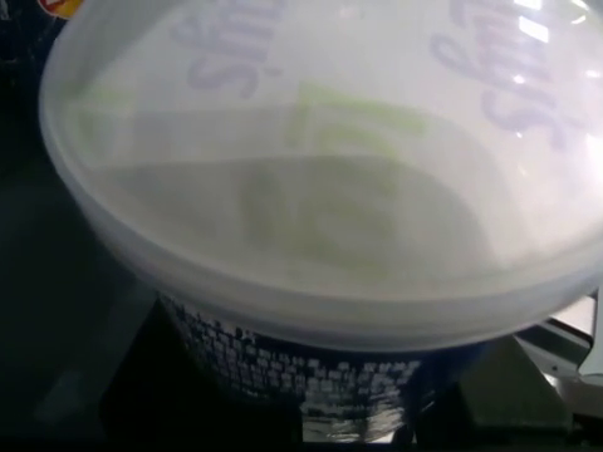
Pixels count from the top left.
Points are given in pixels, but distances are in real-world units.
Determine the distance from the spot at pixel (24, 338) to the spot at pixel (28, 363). About 19 mm
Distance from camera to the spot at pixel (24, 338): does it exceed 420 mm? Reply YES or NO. NO
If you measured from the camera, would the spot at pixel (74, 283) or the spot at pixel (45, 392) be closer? The spot at pixel (45, 392)
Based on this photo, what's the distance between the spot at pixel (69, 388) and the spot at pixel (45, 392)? About 14 mm
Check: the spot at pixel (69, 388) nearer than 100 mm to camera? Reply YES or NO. NO
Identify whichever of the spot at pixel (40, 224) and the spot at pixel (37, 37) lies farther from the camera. The spot at pixel (40, 224)
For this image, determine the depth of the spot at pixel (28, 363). About 255 mm
